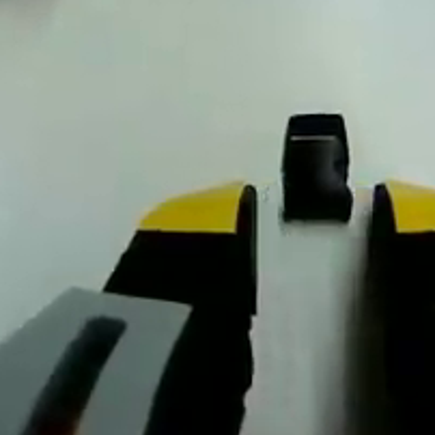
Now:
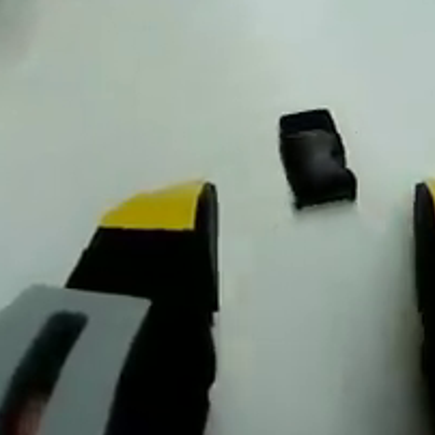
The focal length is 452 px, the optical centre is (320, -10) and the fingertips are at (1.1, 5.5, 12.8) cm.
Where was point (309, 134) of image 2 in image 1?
[319, 139]
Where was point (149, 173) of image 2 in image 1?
[178, 159]
